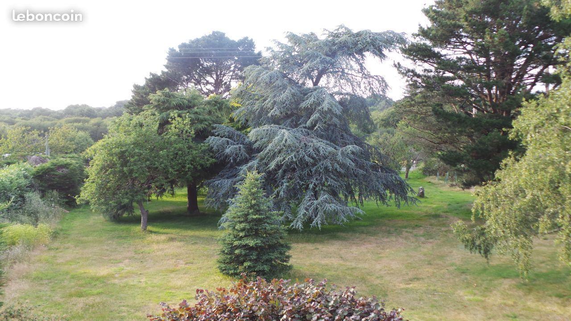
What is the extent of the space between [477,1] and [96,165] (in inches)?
618

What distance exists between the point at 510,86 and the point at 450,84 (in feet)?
8.40

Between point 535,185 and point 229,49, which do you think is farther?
point 229,49

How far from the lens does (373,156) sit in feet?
49.8

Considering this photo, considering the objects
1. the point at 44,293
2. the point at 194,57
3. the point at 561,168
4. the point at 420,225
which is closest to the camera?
the point at 561,168

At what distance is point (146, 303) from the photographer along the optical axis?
6.51 m

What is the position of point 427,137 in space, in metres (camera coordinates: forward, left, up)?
(17.08, -7.32, 1.16)

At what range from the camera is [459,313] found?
6.27 m

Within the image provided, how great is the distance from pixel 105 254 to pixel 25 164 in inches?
435

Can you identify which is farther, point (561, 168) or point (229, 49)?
point (229, 49)

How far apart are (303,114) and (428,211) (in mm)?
8913

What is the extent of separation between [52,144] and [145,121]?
23278 mm

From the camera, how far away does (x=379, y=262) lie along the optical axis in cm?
964

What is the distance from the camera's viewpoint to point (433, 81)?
1421cm

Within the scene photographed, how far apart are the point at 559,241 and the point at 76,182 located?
2078 centimetres

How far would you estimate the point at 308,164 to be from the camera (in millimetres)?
12969

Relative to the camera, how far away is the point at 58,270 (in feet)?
27.9

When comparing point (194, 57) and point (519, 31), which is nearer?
point (519, 31)

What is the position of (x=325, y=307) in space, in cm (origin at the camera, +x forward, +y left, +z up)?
(418, -50, -185)

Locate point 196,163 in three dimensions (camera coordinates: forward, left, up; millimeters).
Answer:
(14367, 3879, -145)

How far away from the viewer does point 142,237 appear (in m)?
12.9

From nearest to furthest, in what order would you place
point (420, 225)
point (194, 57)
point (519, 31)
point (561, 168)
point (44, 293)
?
point (561, 168)
point (44, 293)
point (519, 31)
point (420, 225)
point (194, 57)

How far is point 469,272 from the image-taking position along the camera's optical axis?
8.66 meters
